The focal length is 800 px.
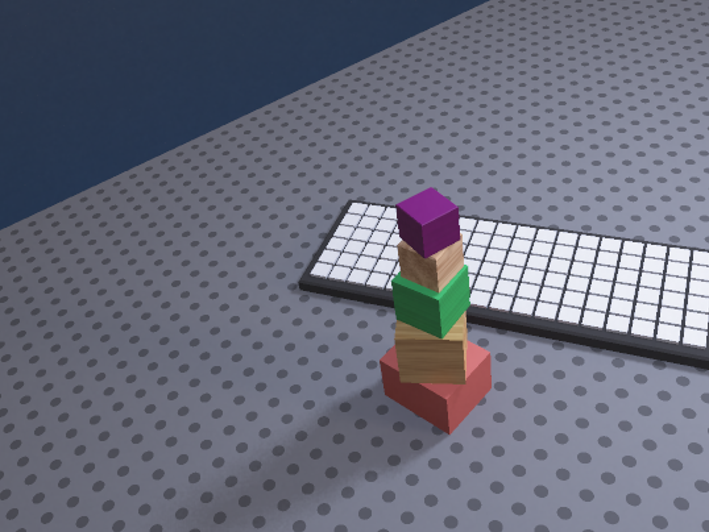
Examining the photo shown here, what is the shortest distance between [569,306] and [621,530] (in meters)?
0.194

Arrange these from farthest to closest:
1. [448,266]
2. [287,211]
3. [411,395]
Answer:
[287,211] > [411,395] > [448,266]

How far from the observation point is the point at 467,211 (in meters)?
0.819

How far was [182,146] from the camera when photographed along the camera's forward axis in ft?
3.227

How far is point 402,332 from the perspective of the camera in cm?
58.2

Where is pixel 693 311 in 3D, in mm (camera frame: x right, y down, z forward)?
(275, 36, 664)

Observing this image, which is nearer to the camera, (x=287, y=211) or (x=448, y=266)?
(x=448, y=266)

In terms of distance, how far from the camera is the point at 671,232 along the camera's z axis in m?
0.758

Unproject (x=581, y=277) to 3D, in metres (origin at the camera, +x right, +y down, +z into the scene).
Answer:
(0.198, 0.009, 0.709)

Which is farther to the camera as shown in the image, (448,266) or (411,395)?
(411,395)

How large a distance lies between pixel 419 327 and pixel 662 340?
0.680 ft

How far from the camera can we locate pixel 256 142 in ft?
3.175

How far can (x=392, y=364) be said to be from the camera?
2.052ft

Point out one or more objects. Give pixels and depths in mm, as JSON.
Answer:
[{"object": "keyboard", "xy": [547, 283], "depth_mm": 705}, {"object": "block", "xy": [428, 221], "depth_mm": 513}]

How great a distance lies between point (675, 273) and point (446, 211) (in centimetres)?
28.1

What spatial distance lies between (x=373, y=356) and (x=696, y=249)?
30.0cm

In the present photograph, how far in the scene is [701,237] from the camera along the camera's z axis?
0.748 m

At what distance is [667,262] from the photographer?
0.710 metres
